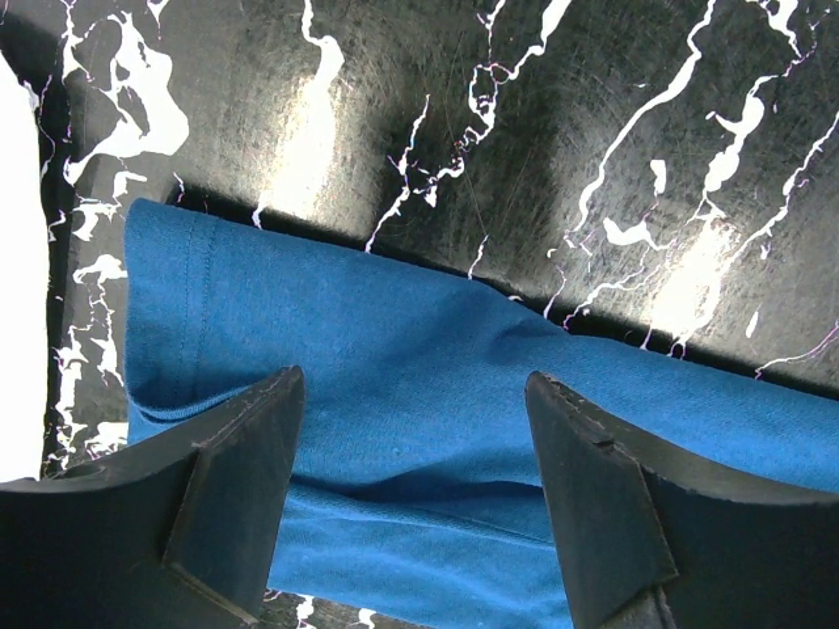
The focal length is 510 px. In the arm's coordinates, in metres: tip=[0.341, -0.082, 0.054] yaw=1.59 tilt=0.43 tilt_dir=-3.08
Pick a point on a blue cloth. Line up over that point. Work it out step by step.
Blue cloth: pixel (414, 518)
Spot straight below the gripper: (418, 333)
Offset right in the picture ~ 0.000 m
Offset up in the picture ~ -0.070 m
Picture right, in the arm's axes = (cos(yaw), sin(yaw)) = (cos(1.59), sin(1.59)) = (-0.019, 1.000)
Picture up, in the arm's axes = (-sin(yaw), cos(yaw)) = (-1.000, -0.019)
Move = offset right * picture right + offset up * picture up = 0.000 * (-0.019, 1.000) + (-0.070) * (-1.000, -0.019) = (0.070, 0.001) m
Target = tip + move = (0.341, -0.082) + (0.070, 0.001) = (0.411, -0.081) m
Distance to move = sqrt(0.070**2 + 0.001**2) = 0.070 m
Lined up before moving (within 0.02 m)? 0.070 >= 0.02, so no
